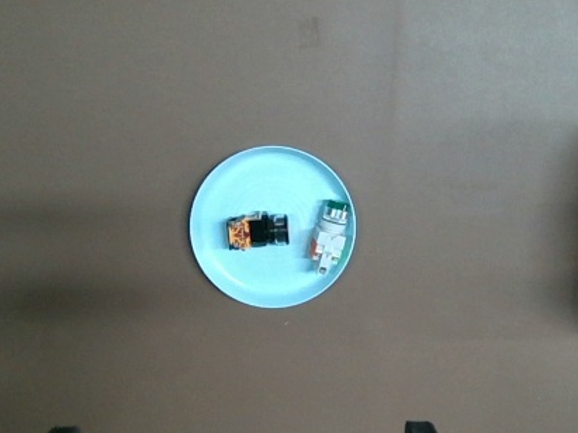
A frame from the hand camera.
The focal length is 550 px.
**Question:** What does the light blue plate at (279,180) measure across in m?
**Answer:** approximately 0.184 m

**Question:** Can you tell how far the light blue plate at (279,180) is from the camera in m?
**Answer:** approximately 0.613 m

